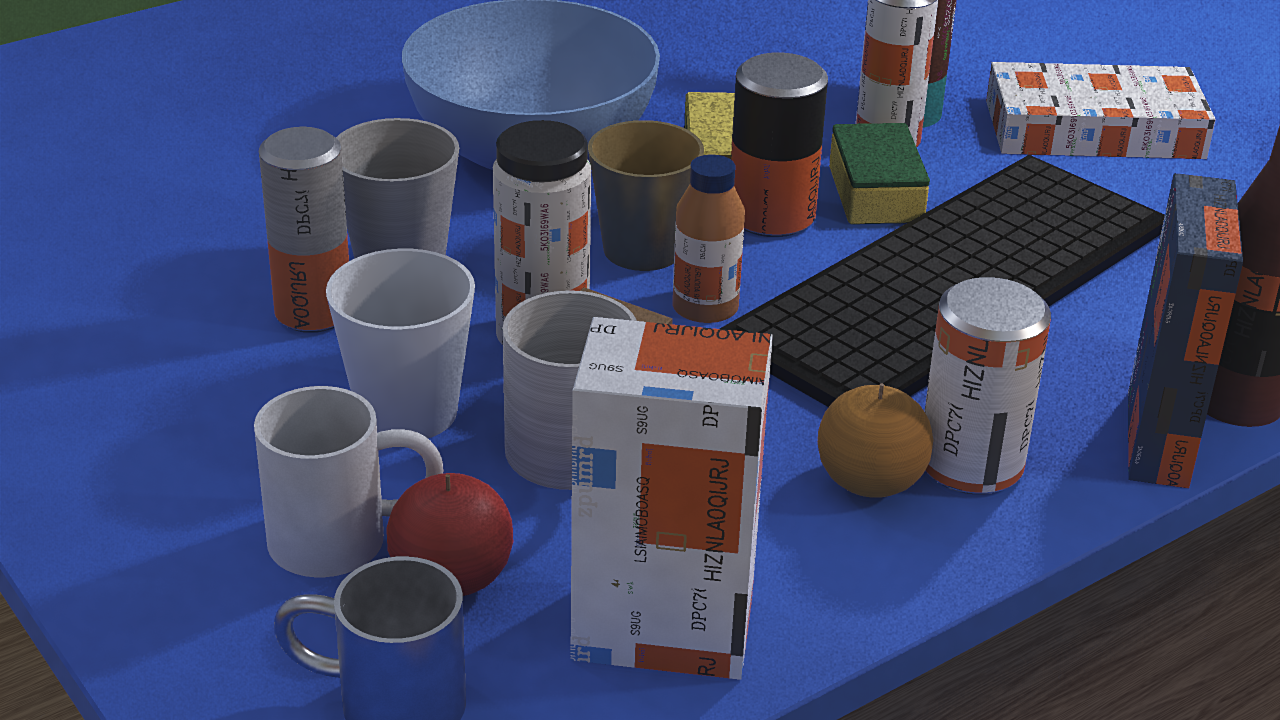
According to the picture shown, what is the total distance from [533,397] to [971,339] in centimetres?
26.1

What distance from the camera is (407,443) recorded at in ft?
3.691

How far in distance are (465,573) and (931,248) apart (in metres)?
0.489

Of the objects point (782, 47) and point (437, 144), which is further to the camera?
point (782, 47)

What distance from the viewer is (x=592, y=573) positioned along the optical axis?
104.6 cm

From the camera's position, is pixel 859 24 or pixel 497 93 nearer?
pixel 497 93

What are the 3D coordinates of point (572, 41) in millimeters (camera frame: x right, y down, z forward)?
(-55, -258, 1597)

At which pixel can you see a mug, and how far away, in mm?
(326, 490), 1101 mm

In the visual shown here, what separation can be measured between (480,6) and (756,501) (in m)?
0.681

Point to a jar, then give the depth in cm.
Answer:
(540,213), 124.7 cm

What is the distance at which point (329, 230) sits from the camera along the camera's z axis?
4.253 feet

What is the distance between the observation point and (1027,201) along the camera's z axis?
4.855ft

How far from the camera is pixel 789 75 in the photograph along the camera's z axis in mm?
1403

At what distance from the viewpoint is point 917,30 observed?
1.496 meters

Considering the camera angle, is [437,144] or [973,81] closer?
[437,144]

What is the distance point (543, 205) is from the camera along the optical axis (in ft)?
4.081

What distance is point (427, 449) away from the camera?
1130 mm

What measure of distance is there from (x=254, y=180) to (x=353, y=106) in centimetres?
13.7

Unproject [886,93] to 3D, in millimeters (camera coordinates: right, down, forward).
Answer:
(191, -207, 1526)
